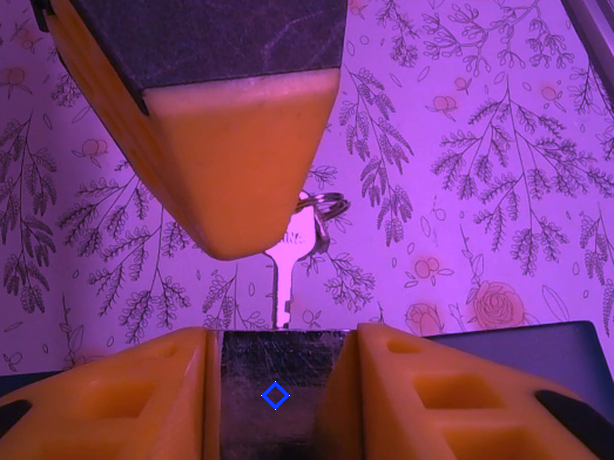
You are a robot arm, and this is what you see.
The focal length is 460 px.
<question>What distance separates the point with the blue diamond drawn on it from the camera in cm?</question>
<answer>Roughly 8.1cm from the viewpoint.</answer>
